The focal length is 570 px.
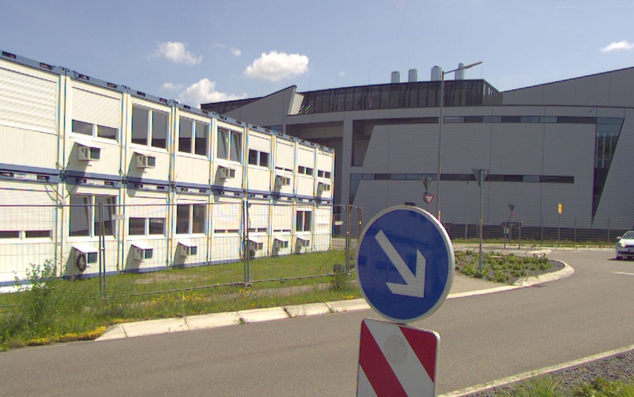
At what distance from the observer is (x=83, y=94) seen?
1549 cm

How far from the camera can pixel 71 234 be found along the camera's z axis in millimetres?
15135

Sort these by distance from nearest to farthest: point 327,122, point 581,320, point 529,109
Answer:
1. point 581,320
2. point 529,109
3. point 327,122

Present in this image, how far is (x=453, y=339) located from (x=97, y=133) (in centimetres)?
1226

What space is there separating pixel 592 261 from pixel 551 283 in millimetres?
9192

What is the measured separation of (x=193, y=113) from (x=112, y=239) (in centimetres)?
586

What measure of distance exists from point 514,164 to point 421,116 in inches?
440

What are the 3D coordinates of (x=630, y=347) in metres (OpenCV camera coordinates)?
(3.59, 1.68, 7.21)

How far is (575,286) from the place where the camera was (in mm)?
14687

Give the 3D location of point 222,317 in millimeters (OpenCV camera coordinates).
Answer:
(-1455, 1754, 8558)

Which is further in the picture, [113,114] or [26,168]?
[113,114]

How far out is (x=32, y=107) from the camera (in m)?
13.9

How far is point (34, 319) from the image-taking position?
6.87 meters

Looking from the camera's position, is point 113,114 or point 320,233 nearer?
point 113,114

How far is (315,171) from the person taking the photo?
32515 millimetres

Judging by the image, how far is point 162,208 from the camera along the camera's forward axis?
18.8m

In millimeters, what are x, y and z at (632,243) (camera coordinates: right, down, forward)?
(14610, 2123, 29365)

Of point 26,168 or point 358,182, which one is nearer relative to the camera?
point 26,168

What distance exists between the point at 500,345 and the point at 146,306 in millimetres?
4945

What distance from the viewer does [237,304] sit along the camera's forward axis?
8987mm

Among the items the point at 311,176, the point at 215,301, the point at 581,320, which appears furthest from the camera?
the point at 311,176

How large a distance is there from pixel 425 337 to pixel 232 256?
16.2m

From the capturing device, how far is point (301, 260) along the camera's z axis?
2287 centimetres
